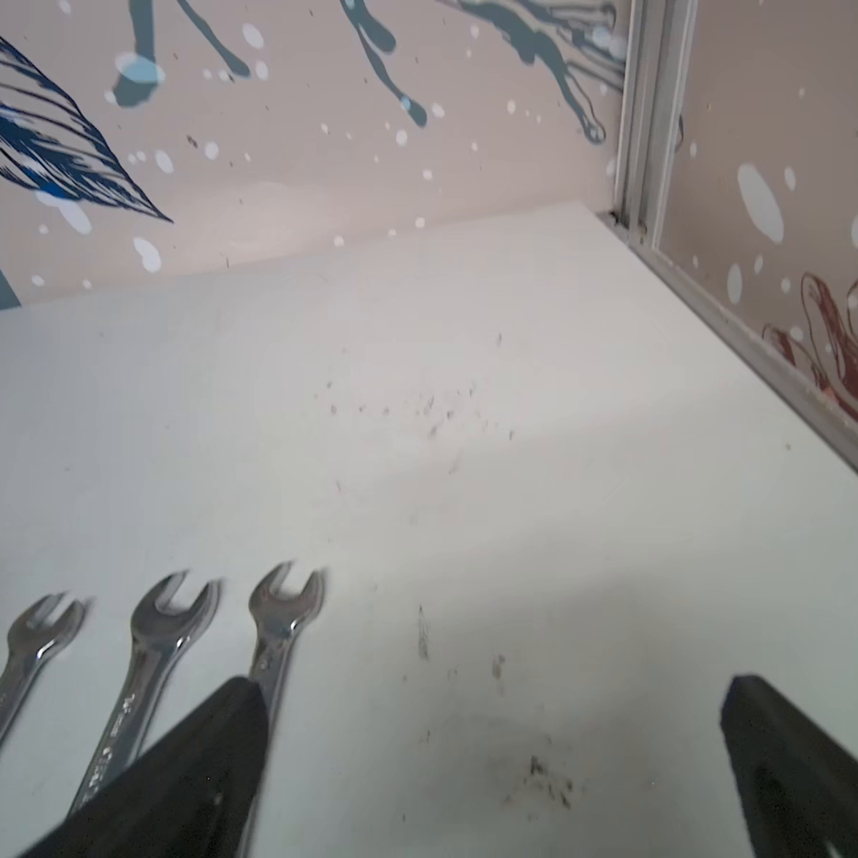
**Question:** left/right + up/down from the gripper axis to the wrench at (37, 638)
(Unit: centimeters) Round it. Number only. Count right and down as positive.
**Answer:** -19, 8

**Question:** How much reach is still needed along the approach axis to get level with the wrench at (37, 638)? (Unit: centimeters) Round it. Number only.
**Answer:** 8

